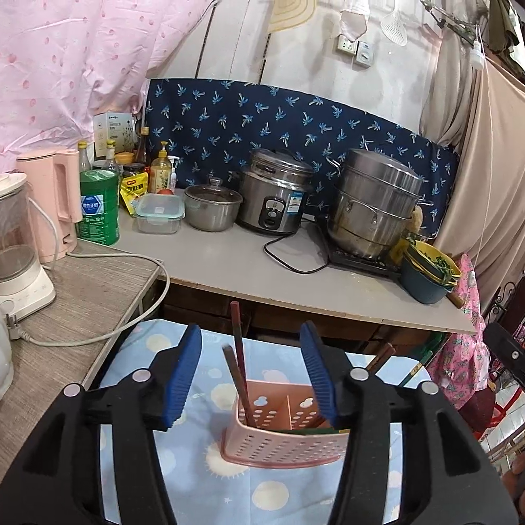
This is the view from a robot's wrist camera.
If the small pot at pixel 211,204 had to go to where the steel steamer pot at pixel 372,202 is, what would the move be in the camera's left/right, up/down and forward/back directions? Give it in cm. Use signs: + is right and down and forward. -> [+47.3, -0.2, -7.7]
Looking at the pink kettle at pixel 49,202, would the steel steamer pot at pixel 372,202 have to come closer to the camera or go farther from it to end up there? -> closer
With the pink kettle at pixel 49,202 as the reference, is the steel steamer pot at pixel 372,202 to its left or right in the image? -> right
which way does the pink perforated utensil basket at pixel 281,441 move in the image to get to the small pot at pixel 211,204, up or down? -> up
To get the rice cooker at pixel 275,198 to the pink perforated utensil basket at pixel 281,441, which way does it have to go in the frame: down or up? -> down
